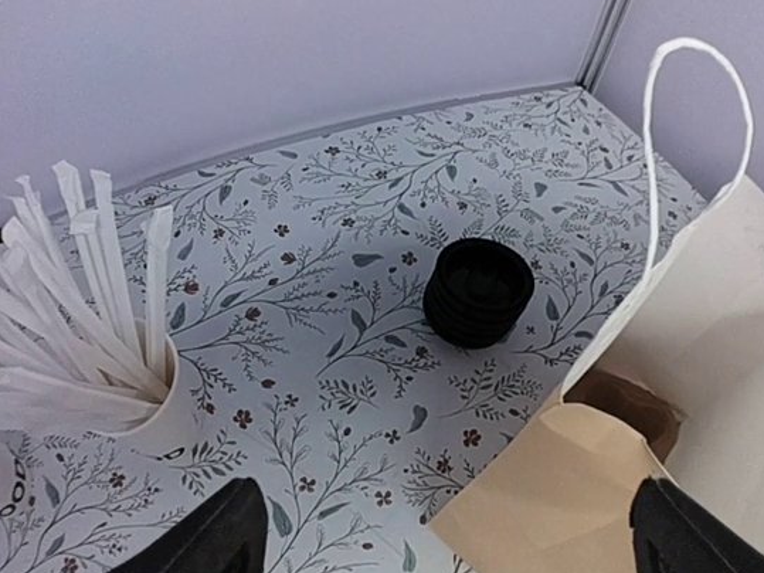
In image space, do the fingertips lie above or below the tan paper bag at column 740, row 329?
below
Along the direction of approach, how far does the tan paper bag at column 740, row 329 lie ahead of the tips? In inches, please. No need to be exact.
7 inches
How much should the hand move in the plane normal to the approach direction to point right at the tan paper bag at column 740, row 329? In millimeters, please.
right 204 millimeters, then down 80 millimeters
